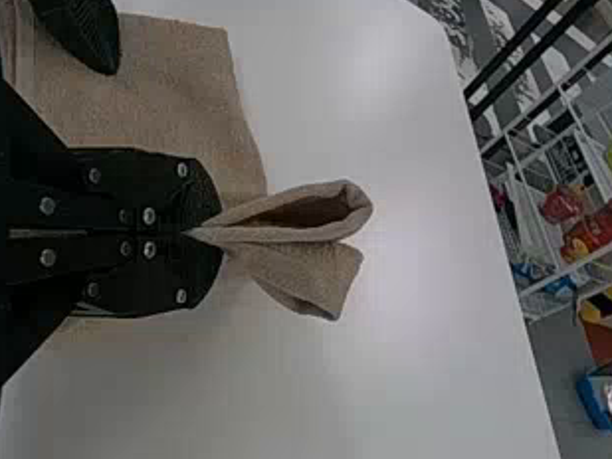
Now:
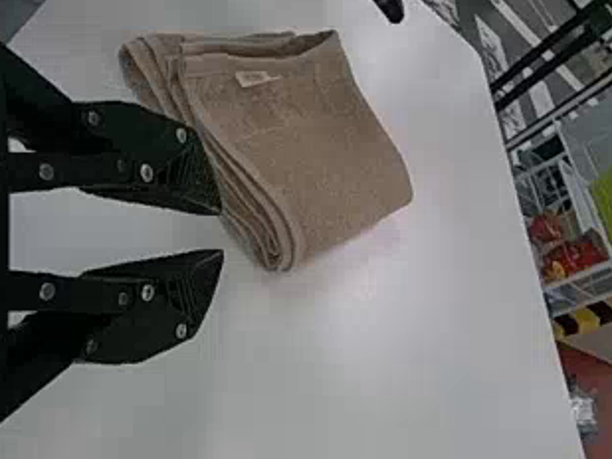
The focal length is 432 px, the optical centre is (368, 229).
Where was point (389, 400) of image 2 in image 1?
[270, 432]
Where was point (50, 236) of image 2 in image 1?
out of view
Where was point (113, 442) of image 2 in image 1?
out of view
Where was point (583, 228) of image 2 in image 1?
[605, 200]
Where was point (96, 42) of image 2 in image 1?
out of view
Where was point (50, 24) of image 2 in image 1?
out of view
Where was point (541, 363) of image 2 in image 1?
[509, 361]
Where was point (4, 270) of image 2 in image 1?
on the gripper
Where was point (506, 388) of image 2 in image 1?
[453, 398]
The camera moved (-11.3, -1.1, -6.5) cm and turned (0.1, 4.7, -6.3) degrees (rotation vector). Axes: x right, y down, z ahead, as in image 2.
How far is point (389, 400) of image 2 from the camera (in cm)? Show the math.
Same point in image 1: (270, 432)
Lens distortion: small
Corrected for the turn = (270, 432) rotated by (-0.1, -4.7, 6.3) degrees = (209, 424)
Shift in x = 209 - 389 = -180 px
Pixels from centre = 209 - 368 = -159 px
Depth = (focal length * move right - pixels from centre * move ahead) / shift = (432 * (-11.3) - (-159) * (-6.5)) / (-180) = (-4881.6 - 1033.5) / (-180) = -5915.1 / (-180) = 32.9 cm
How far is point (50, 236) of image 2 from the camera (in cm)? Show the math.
Same point in image 1: out of view, so can't triangulate
Estimated depth ≈ 22.9 cm
